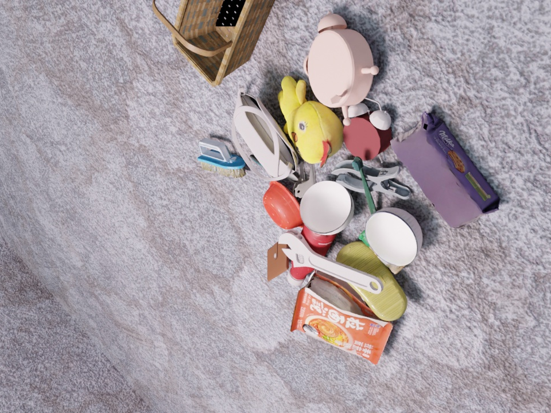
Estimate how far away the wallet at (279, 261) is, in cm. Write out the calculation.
Edge pixels: (276, 242), (276, 276)
Real size across the view ≈ 8.5 cm
Size in pixels = 276 - 242 = 34 px
Focal length ≈ 530 px
Depth = focal length × real size / size in pixels = 530 × 8.5 / 34 = 132.5 cm
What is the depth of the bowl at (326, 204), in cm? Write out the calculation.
Edge pixels: (299, 207), (354, 207)
Real size across the view ≈ 11.4 cm
Size in pixels = 354 - 299 = 55 px
Depth = focal length × real size / size in pixels = 530 × 11.4 / 55 = 109.9 cm
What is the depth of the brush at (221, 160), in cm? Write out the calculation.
Edge pixels: (197, 158), (245, 172)
Real size across the view ≈ 12.3 cm
Size in pixels = √((245 - 197)² + (172 - 158)²) = 50 px
Depth = focal length × real size / size in pixels = 530 × 12.3 / 50 = 130.4 cm
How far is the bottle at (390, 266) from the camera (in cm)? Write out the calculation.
Edge pixels: (359, 235), (400, 271)
Real size across the view ≈ 11.3 cm
Size in pixels = √((400 - 359)² + (271 - 235)²) = 55 px
Depth = focal length × real size / size in pixels = 530 × 11.3 / 55 = 108.9 cm
